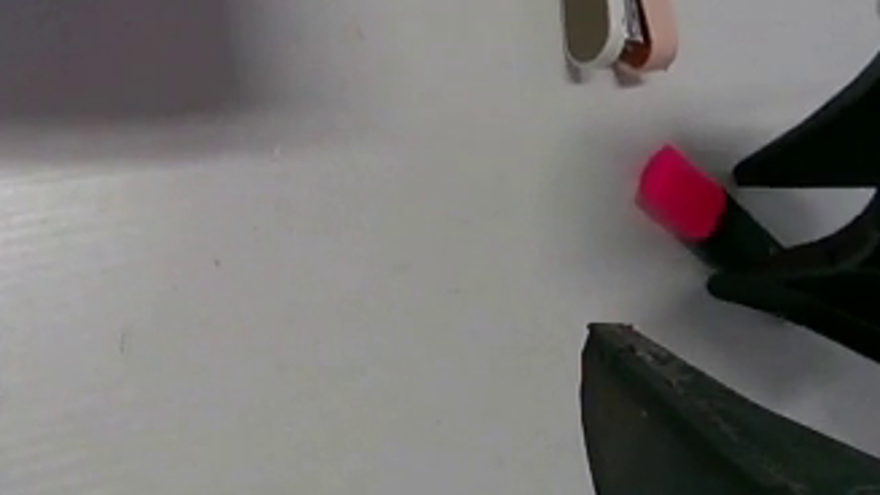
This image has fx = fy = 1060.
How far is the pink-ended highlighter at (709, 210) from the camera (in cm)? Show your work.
Real span: about 2.7 cm
Opposite edges: (685, 242), (725, 191)
Span in pixels = sqrt((725 - 685)^2 + (242 - 191)^2) = 65 px
Distance = focal length * real span / span in pixels = 1060 * 2.7 / 65 = 44.0 cm
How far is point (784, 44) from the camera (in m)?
0.498
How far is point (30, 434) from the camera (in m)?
0.301
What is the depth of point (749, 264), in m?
0.433
